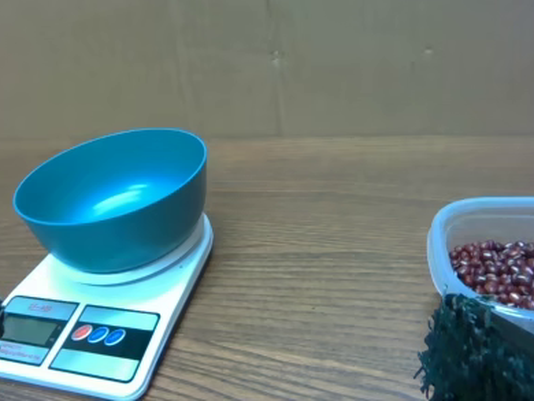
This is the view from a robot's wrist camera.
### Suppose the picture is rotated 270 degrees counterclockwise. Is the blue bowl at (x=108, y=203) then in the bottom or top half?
top

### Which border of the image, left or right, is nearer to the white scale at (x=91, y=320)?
left

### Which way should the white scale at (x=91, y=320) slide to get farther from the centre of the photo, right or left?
left

